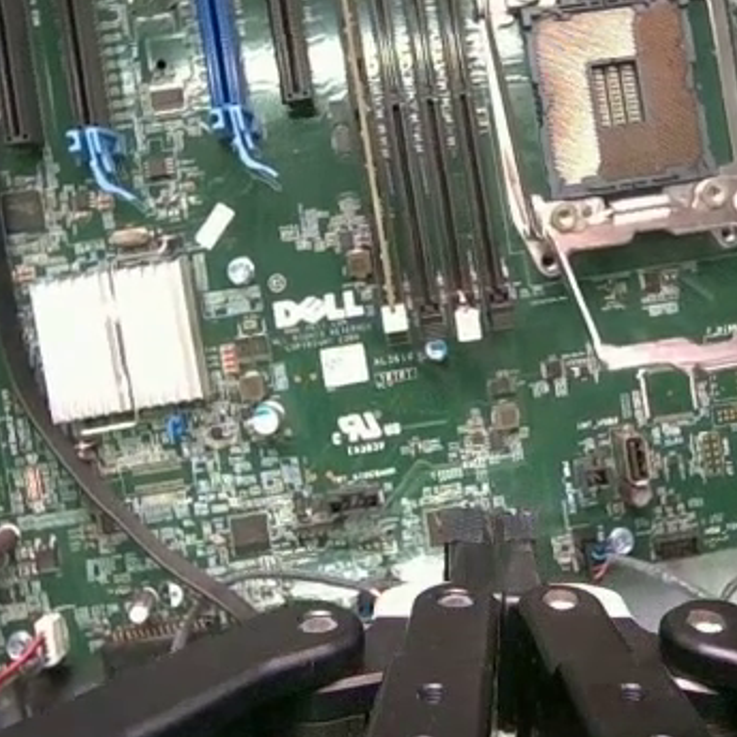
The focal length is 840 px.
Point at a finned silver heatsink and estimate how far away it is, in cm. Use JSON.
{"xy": [120, 349], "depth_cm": 24.3}
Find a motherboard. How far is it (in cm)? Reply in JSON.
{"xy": [434, 165], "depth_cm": 25.3}
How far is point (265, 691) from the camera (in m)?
0.09
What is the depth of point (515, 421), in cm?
25.5
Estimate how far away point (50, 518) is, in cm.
24.9
